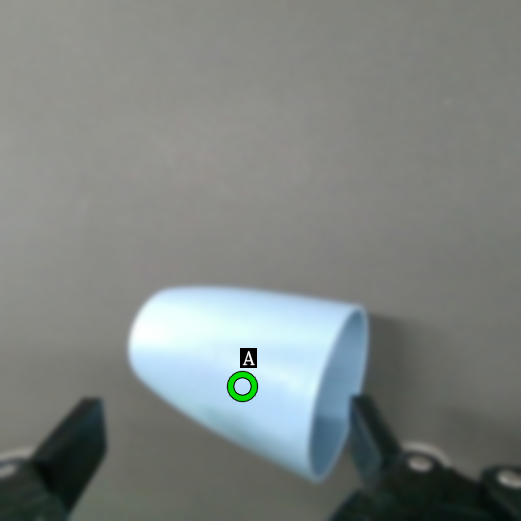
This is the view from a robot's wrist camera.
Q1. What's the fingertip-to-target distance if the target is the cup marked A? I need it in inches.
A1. 0.6

